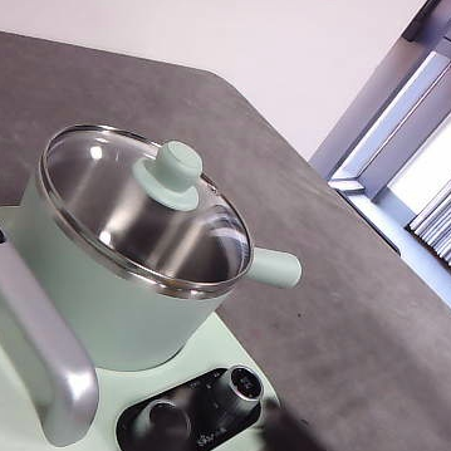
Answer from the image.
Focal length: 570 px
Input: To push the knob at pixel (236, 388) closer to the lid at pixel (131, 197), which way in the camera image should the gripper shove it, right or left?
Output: left
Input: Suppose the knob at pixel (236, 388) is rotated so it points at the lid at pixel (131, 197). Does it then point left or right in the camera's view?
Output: left
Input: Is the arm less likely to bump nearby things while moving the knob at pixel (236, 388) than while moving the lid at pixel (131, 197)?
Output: yes
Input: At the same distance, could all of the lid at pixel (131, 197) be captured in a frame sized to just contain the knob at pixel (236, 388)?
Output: no
